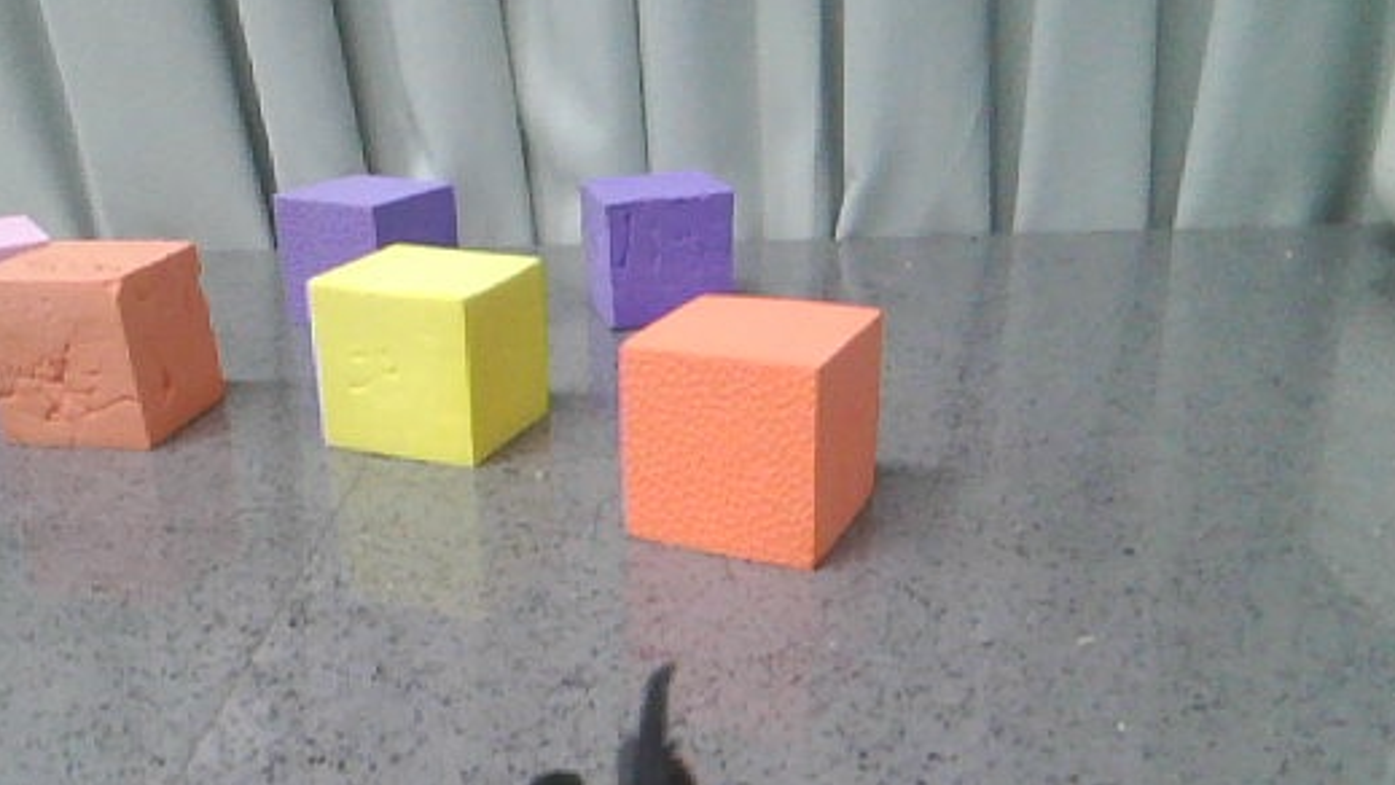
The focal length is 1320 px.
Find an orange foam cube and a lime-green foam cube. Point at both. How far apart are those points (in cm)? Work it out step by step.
Orange foam cube: pixel (748, 391), depth ~ 36.0 cm
Lime-green foam cube: pixel (431, 334), depth ~ 44.0 cm
Gap in the image plane ~ 9.9 cm
Depth gap = 44.0 - 36.0 = 8.0 cm
Total distance = sqrt(gap in the image plane**2 + depth gap**2) = sqrt(9.9**2 + 8.0**2) = 12.7 cm
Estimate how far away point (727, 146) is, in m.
0.747
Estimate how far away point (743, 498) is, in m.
0.373
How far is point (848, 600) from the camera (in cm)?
35.6
